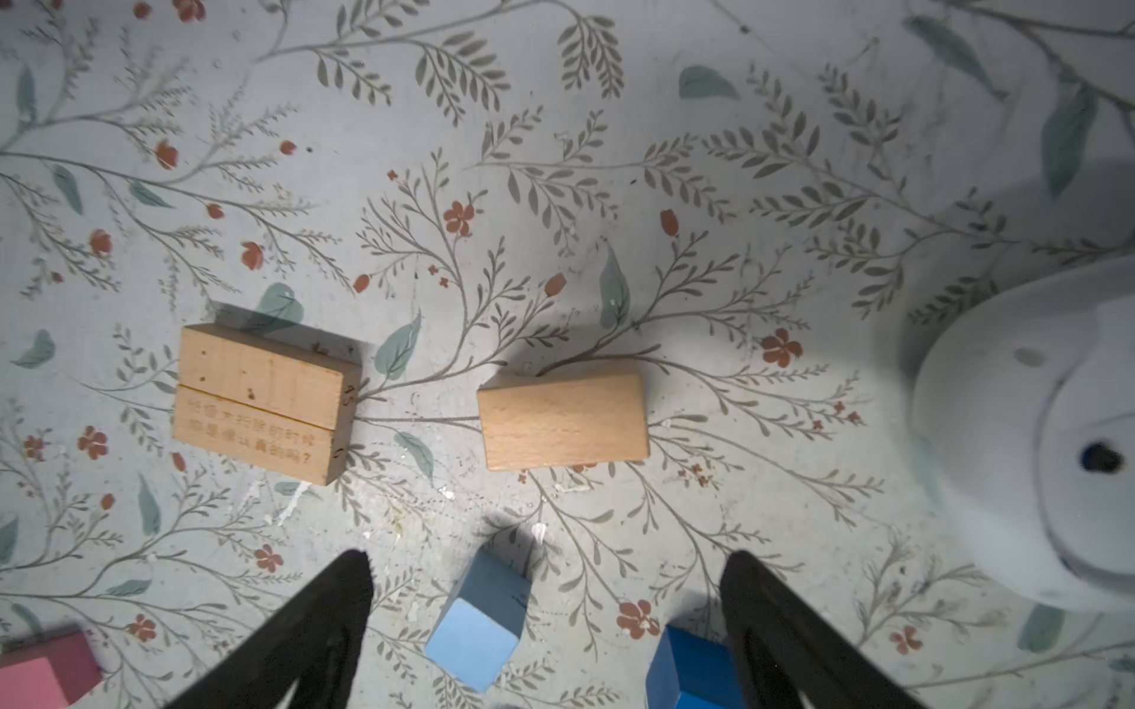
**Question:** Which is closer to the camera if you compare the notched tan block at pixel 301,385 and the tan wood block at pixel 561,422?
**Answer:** the tan wood block

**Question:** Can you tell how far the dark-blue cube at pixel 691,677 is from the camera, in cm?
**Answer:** 15.5cm

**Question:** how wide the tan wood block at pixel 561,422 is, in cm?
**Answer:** 2.9cm

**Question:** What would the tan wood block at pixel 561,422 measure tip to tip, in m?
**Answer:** 0.058m

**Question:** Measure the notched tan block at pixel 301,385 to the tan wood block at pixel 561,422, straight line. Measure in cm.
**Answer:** 11.2cm

